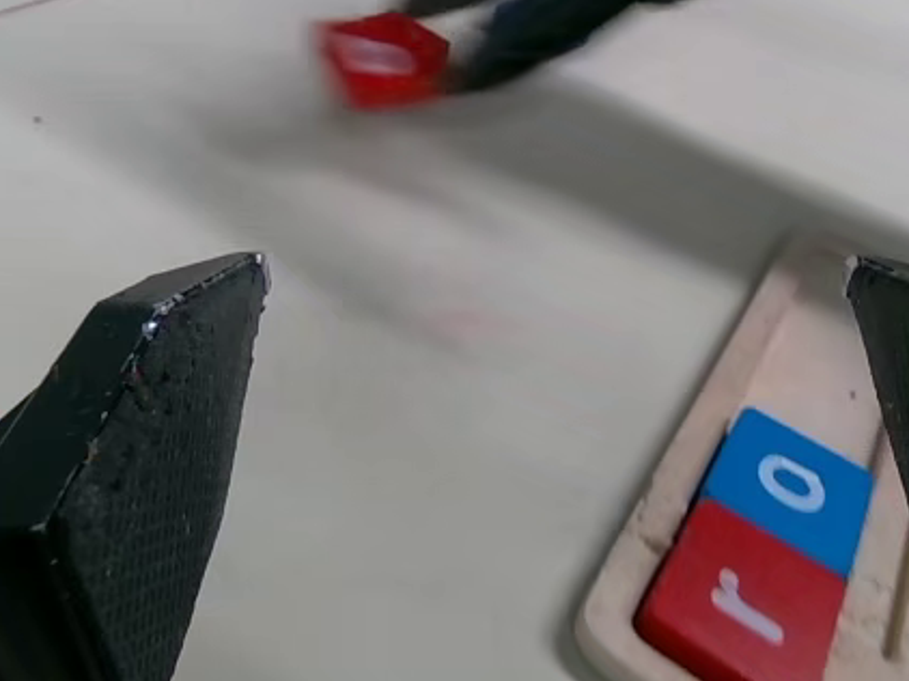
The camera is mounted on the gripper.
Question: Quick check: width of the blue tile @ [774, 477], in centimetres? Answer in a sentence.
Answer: From the image, the width of the blue tile @ [774, 477] is estimated at 3.1cm.

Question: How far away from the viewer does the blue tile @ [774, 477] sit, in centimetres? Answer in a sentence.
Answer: From the viewpoint of this photo, the blue tile @ [774, 477] is 17.9cm away.

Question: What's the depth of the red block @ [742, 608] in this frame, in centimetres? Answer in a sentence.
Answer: The red block @ [742, 608] sits 15.3cm from the camera.

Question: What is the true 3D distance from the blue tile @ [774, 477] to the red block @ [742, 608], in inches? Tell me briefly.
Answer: Straight-line distance, the blue tile @ [774, 477] to the red block @ [742, 608]: 1.3in.

